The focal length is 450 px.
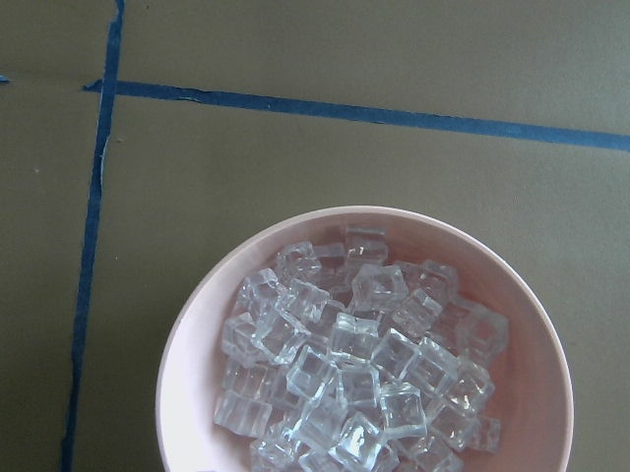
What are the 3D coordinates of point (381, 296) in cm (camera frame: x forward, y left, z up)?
(26.3, -3.8, -3.6)

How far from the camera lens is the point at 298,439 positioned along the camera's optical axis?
26.2cm

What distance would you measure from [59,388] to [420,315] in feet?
0.866

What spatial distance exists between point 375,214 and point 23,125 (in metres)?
0.271

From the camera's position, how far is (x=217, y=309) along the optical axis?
260mm

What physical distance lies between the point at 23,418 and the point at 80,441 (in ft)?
0.150

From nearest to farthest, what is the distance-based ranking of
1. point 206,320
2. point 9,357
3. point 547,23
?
point 206,320 → point 547,23 → point 9,357

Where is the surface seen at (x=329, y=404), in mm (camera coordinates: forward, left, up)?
(258, -7, -97)

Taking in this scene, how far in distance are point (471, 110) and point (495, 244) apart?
0.094m

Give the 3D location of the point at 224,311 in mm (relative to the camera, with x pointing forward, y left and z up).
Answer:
(272, 54, -46)

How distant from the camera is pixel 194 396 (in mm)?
258

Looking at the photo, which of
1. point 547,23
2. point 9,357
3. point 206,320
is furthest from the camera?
point 9,357

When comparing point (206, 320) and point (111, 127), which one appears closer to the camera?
point (206, 320)

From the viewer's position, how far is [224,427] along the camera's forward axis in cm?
27.0

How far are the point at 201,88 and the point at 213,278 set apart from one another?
0.524 ft

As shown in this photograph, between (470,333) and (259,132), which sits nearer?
(470,333)

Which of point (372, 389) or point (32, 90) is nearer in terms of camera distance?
point (372, 389)

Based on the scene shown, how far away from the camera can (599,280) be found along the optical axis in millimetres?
311

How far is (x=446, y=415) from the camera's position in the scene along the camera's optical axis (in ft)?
0.840

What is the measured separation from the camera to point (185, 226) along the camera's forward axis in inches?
12.71

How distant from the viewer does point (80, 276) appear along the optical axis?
1.073 ft

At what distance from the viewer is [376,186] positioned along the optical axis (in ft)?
1.037

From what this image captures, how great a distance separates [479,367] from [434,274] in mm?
57
